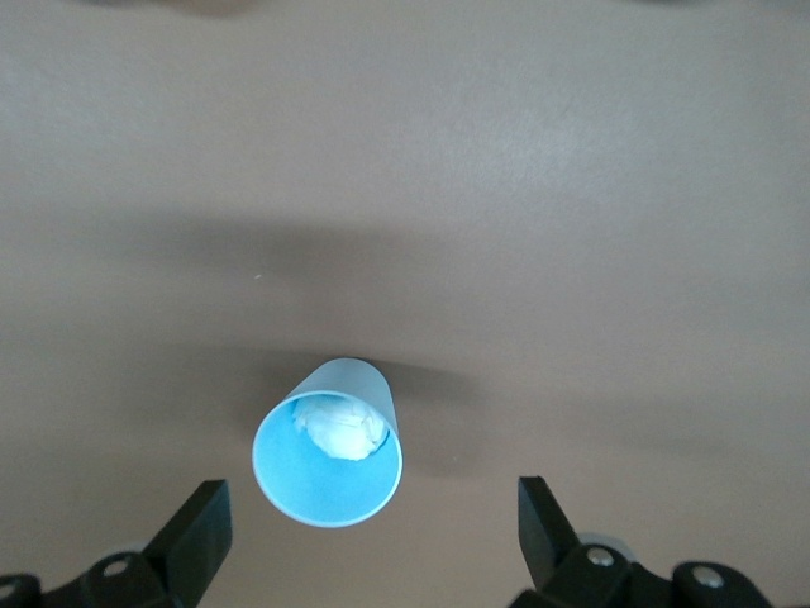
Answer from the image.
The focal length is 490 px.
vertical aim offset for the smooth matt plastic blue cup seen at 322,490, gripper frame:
down 0.06 meters
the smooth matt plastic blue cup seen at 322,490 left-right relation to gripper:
left
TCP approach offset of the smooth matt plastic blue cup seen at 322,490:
0.11 meters
